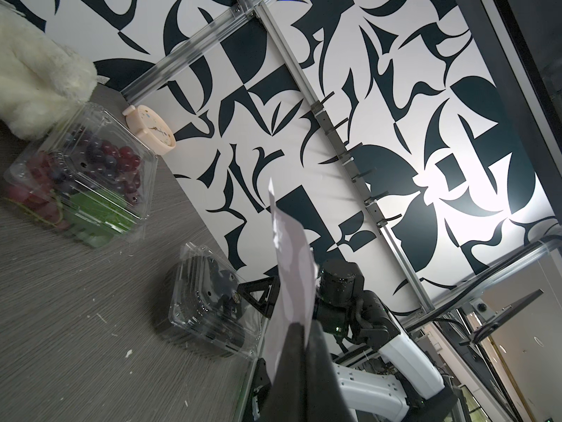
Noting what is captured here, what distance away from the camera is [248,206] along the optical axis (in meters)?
0.762

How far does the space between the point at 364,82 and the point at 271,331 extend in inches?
29.59

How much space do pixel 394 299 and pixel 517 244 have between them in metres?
0.415

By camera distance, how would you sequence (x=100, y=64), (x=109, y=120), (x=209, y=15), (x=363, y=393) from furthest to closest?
(x=209, y=15) > (x=100, y=64) > (x=363, y=393) > (x=109, y=120)

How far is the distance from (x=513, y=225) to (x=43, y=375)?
1057mm

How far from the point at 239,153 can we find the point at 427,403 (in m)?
0.718

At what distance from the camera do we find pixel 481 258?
2.323 feet

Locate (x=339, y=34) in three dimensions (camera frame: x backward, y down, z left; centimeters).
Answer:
(-66.2, -48.5, -17.2)

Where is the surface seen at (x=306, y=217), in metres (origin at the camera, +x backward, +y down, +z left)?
(-0.749, 0.017, -0.085)

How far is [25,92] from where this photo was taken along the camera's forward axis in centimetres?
33.6

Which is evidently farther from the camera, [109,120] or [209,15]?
[209,15]

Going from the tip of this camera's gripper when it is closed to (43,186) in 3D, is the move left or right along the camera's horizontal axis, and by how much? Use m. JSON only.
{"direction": "left", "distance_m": 0.279}

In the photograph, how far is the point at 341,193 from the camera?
72.8 cm

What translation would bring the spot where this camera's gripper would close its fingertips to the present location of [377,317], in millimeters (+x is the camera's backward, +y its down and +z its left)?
(-295, 120, -156)

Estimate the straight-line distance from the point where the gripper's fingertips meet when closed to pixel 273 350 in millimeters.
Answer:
20

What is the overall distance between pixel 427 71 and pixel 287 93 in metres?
0.420

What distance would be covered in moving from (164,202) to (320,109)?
0.480m

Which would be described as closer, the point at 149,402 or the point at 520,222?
the point at 149,402

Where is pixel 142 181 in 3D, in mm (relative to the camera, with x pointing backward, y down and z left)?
(-414, -48, 229)

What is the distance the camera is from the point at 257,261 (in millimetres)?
786

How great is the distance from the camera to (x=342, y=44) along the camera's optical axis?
2.182 ft

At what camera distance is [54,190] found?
0.303 m

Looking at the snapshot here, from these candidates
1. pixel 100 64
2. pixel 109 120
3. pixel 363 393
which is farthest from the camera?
pixel 100 64

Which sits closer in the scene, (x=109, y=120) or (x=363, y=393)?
(x=109, y=120)

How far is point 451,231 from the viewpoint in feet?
2.318

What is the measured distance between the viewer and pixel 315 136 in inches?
27.97

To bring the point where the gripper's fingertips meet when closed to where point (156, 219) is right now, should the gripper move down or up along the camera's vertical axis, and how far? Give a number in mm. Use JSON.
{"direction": "up", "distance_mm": 31}
